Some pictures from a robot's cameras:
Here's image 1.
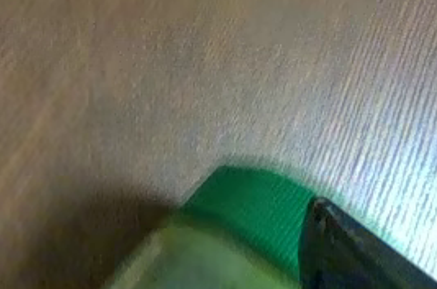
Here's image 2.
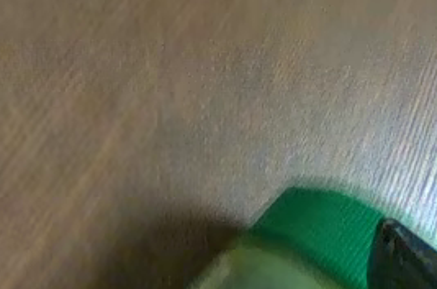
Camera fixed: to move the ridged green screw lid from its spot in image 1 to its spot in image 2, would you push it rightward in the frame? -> yes
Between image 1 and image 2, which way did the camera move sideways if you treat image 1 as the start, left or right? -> left
